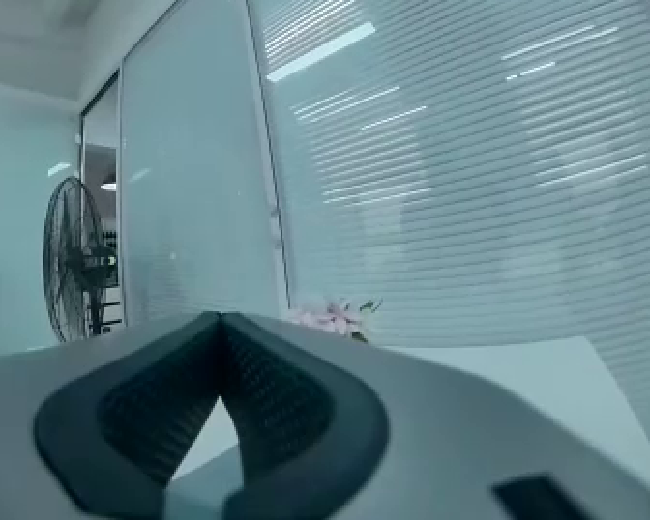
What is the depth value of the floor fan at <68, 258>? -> Roughly 94.4 centimetres.
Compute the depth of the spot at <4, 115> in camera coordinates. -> Roughly 109.7 centimetres.
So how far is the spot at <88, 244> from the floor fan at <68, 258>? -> Roughly 11.1 centimetres.
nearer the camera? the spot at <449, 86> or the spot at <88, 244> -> The spot at <449, 86>.
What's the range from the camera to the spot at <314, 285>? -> Roughly 85.7 centimetres.
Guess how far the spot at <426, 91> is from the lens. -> Roughly 63.7 centimetres.
